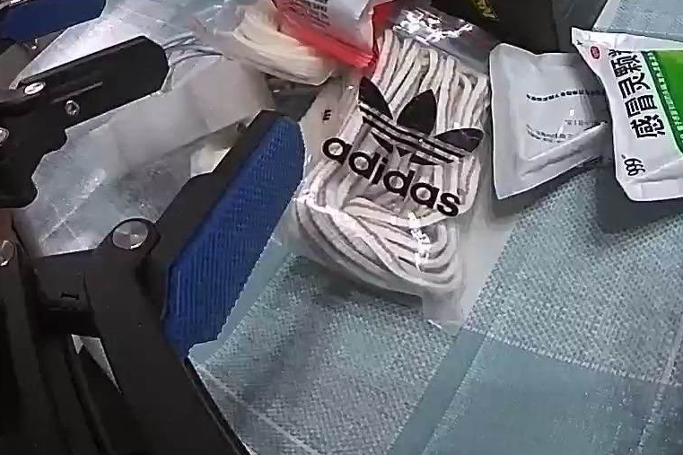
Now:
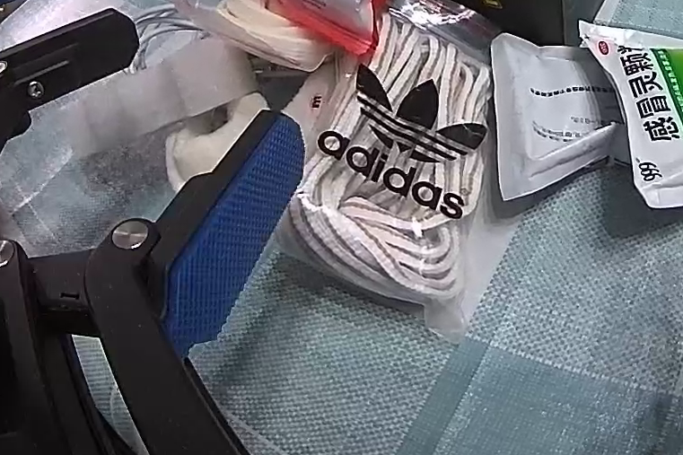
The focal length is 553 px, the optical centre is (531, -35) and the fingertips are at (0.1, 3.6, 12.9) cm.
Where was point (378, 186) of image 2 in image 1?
[380, 189]
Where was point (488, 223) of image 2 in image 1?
[487, 221]
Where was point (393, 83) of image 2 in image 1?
[395, 94]
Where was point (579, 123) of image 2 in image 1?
[573, 125]
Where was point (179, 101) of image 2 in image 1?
[199, 120]
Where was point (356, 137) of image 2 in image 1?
[359, 144]
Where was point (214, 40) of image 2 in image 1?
[232, 63]
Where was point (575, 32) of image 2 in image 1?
[568, 39]
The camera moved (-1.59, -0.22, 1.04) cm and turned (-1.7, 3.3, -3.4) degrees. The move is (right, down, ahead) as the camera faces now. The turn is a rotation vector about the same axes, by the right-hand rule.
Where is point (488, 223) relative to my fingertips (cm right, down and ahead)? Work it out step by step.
In image 1: (487, 221)
Lens distortion: large, but it has little effect on this depth
Without the rotation = (487, 221) rotated by (1.7, -3.3, 3.4) degrees = (441, 199)
Parallax in x = 441 - 488 = -47 px
Pixels from centre = 441 - 531 = -90 px
Depth = (focal length × move right - pixels from centre × move ahead) / parallax = (553 × (-1.59) - (-90) × 1.04) / (-47) = (-879.27 - (-93.6)) / (-47) = -785.67 / (-47) = 16.7 cm
Right of the camera ≈ -1.4 cm
Down from the camera ≈ 8.5 cm
Offset = (right, down, depth) - fingertips = (-1.4, 8.5, 16.7) - (0.1, 3.6, 12.9) = (-1.5, 4.9, 3.8) cm
Between the fingers? no
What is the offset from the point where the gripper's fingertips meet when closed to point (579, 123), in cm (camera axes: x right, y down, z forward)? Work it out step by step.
In image 1: (573, 125)
Lens distortion: small
Without the rotation = (573, 125) rotated by (1.7, -3.3, 3.4) degrees = (532, 108)
Parallax in x = 532 - 579 = -47 px
Pixels from centre = 532 - 531 = 1 px
Depth = (focal length × move right - pixels from centre × move ahead) / parallax = (553 × (-1.59) - 1 × 1.04) / (-47) = (-879.27 - 1.04) / (-47) = -880.31 / (-47) = 18.7 cm
Right of the camera ≈ 1.7 cm
Down from the camera ≈ 5.5 cm
Offset = (right, down, depth) - fingertips = (1.7, 5.5, 18.7) - (0.1, 3.6, 12.9) = (1.6, 1.9, 5.8) cm
Between the fingers? no
